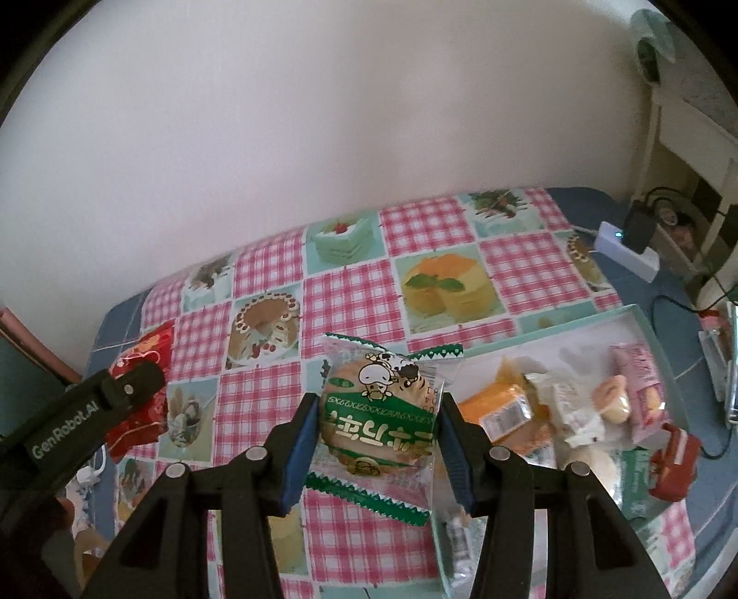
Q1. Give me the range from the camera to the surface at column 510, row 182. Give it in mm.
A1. 407

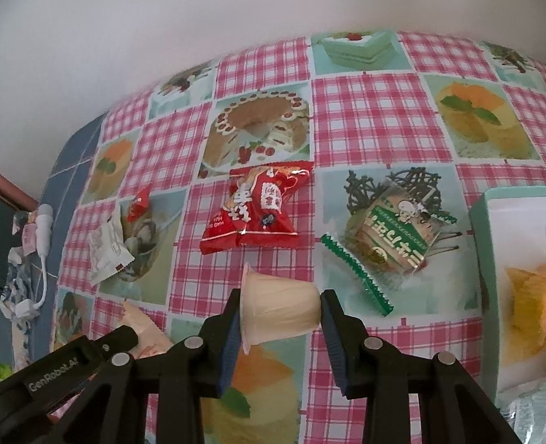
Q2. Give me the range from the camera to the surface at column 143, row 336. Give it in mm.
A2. 162

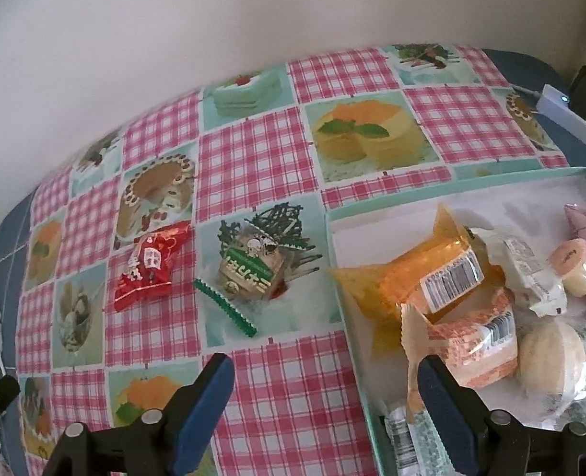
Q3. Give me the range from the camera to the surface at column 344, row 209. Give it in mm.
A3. 218

